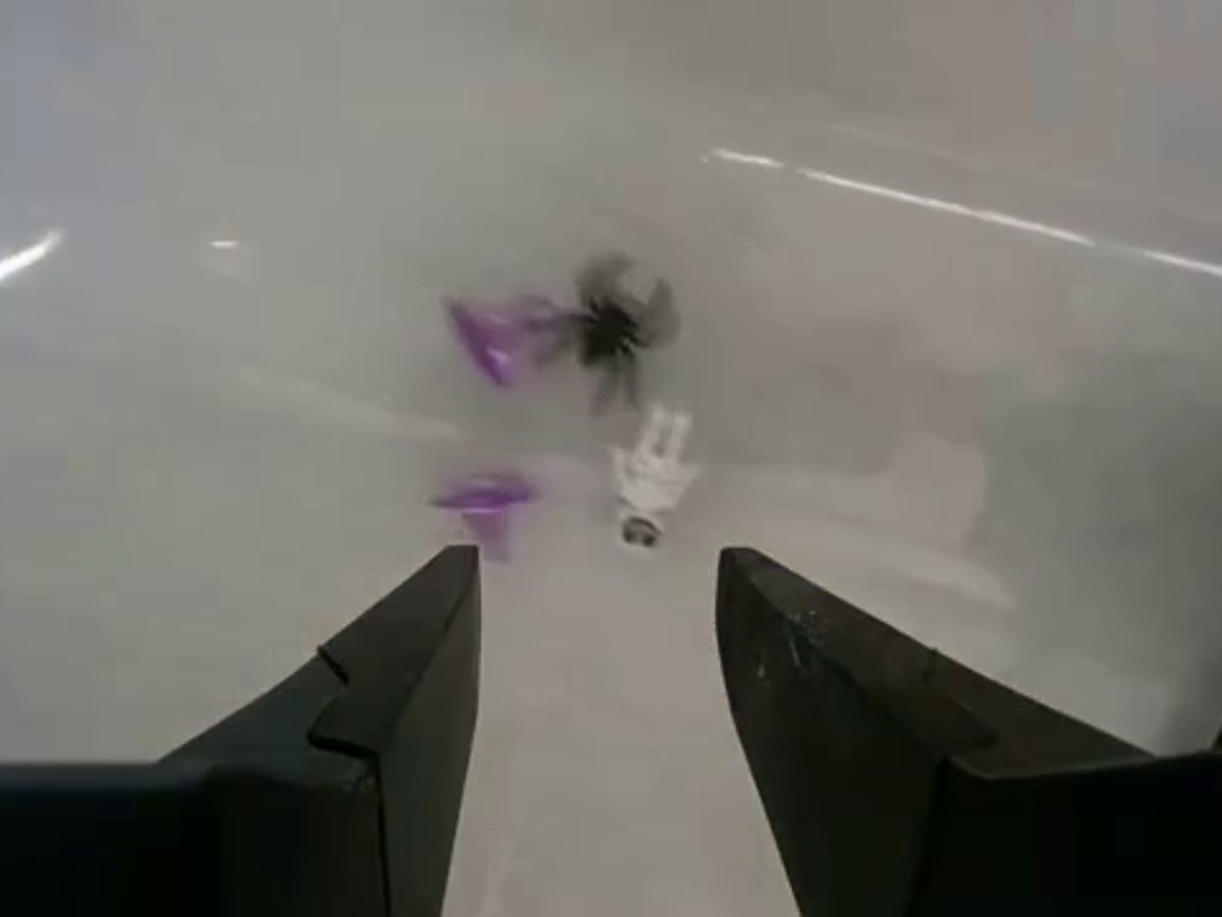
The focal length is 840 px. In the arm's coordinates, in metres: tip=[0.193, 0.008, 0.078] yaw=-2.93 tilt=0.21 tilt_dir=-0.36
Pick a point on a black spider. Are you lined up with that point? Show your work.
Black spider: at (609, 317)
Going straight down, the gripper lands at: (656, 441)
Offset right in the image: about -0.012 m
Offset up in the image: about 0.029 m
Image right, in the arm's axes = (cos(yaw), sin(yaw)) = (cos(-2.93), sin(-2.93)) = (-0.978, -0.210)
Image up, in the arm's axes = (-sin(yaw), cos(yaw)) = (0.210, -0.978)
Move = offset right * image right + offset up * image up = -0.012 * (-0.978, -0.210) + 0.029 * (0.210, -0.978) = (0.018, -0.026) m
Target = tip + move = (0.193, 0.008) + (0.018, -0.026) = (0.211, -0.018) m
Length of the move = sqrt(0.018^2 + (-0.026)^2) = 0.032 m
Lined up (within 0.02 m)? 0.032 >= 0.02, so no
